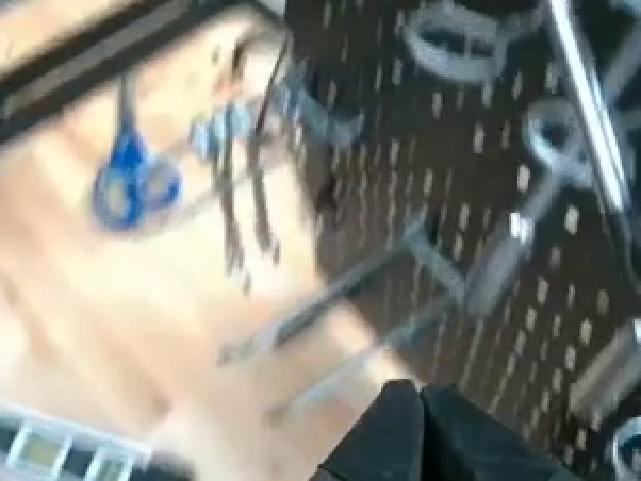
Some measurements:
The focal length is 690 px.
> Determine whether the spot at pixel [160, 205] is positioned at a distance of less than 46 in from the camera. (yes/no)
yes
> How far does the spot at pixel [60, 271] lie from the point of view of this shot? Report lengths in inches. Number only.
24.0
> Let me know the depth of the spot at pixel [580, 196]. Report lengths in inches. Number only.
9.6
